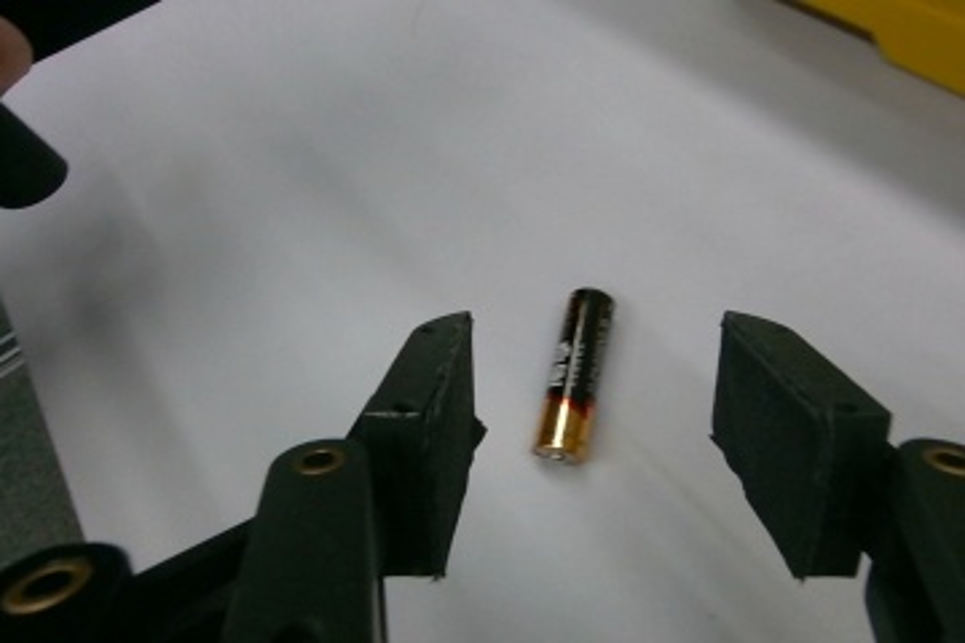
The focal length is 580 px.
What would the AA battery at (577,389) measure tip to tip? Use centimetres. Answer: The estimated length of the AA battery at (577,389) is 4.8 cm.
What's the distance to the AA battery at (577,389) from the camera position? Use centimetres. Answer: Looking through the camera, the AA battery at (577,389) is about 15.4 cm away.
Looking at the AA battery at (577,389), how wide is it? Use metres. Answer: To grasp the AA battery at (577,389), the gripper must open about 0.011 m.
